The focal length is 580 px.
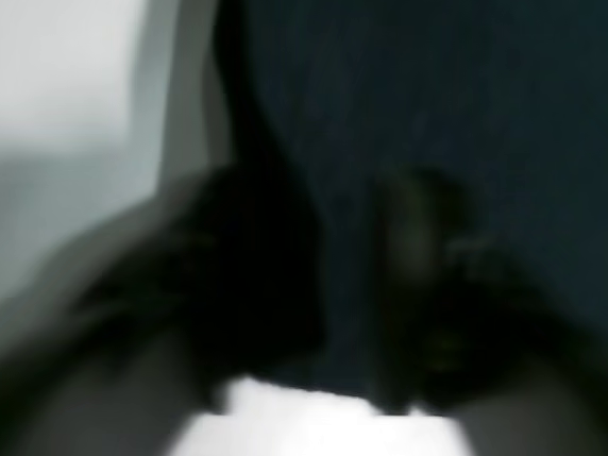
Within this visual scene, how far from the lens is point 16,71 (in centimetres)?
10.1

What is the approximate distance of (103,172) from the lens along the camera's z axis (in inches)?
4.22

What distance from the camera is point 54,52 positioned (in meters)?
0.105

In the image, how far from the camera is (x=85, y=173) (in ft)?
0.347

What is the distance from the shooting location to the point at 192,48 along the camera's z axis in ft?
0.376

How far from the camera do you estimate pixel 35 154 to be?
102 mm

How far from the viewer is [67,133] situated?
105 millimetres
